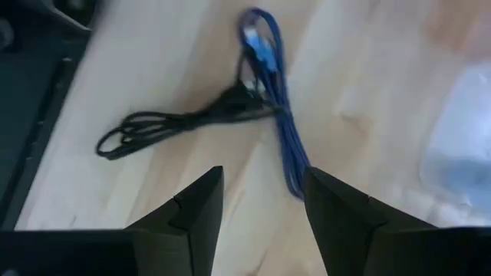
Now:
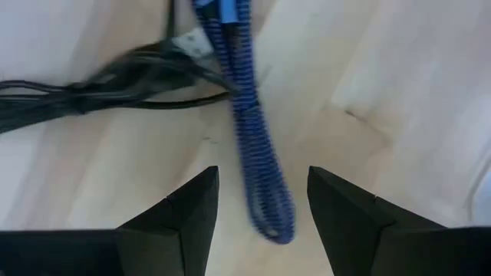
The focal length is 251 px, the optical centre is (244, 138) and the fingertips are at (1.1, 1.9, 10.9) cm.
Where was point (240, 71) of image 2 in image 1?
[282, 99]
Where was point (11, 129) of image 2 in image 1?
[151, 144]
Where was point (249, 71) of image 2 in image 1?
[285, 98]
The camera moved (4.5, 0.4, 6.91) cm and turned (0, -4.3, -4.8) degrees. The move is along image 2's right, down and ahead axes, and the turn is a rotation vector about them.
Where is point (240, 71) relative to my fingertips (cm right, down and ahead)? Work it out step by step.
Match in image 1: (282, 99)
Lens distortion: small
Corrected for the turn = (282, 99) rotated by (0, 4.3, 4.8) degrees = (305, 103)
Shift in x = 305 − 240 = 65 px
Pixels from centre = 305 − 244 = 61 px
Depth = (focal length × move right − pixels from centre × move ahead) / shift = (251 × 4.5 − 61 × 6.91) / 65 = (1129.5 − 421.51) / 65 = 707.99 / 65 = 10.9 cm
Right of the camera = (x − centre x) × depth / focal length = (240 − 244) × 10.9 / 251 = -0.2 cm
Down from the camera = (y − centre y) × depth / focal length = (71 − 138) × 10.9 / 251 = -2.9 cm
Offset = (right, down, depth) − fingertips = (-0.2, -2.9, 10.9) − (1.1, 1.9, 10.9) = (-1.3, -4.8, 0.0) cm
Between the fingers? no
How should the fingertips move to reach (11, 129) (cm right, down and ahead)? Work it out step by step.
Match in image 1: (151, 144)
Lens distortion: small
Corrected for the turn = (151, 144) rotated by (0, 4.3, 4.8) degrees = (172, 137)
Shift in x = 172 − 11 = 161 px
Pixels from centre = 172 − 244 = -72 px
Depth = (focal length × move right − pixels from centre × move ahead) / shift = (251 × 4.5 − (-72) × 6.91) / 161 = (1129.5 − (-497.52)) / 161 = 1627.02 / 161 = 10.1 cm
Right of the camera = (x − centre x) × depth / focal length = (11 − 244) × 10.1 / 251 = -9.4 cm
Down from the camera = (y − centre y) × depth / focal length = (129 − 138) × 10.1 / 251 = -0.4 cm
Offset = (right, down, depth) − fingertips = (-9.4, -0.4, 10.1) − (1.1, 1.9, 10.9) = (-10.5, -2.3, -0.8) cm
Between the fingers? no
